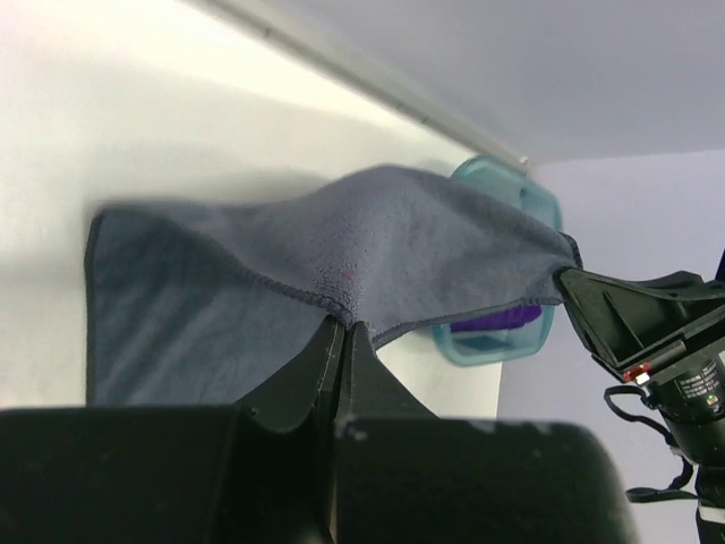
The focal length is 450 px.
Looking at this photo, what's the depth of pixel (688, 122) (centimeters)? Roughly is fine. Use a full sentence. From the viewpoint of this photo, pixel (688, 122) is 58 cm away.
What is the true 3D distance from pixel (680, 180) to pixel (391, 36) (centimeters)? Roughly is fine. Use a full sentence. From pixel (680, 180) to pixel (391, 36) it is 56 cm.
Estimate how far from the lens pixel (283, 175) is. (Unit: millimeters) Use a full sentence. The camera sees pixel (283, 175) at a depth of 401 mm.
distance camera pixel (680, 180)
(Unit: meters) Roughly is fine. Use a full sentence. Relative to the camera, pixel (680, 180) sits at a depth of 0.70 m.
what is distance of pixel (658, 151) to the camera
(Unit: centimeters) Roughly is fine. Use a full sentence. The camera is separated from pixel (658, 151) by 70 cm.
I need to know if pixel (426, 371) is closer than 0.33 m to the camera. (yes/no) no
